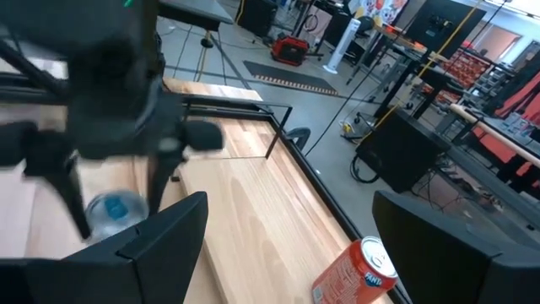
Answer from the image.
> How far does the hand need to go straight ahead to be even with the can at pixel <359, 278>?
Looks like 15.0 cm.
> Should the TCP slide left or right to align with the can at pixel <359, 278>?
For the can at pixel <359, 278>, it's right.
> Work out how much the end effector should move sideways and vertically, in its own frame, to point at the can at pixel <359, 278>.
You'd move 9.5 cm right and 19.1 cm down.
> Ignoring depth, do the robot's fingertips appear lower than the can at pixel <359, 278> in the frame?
No.
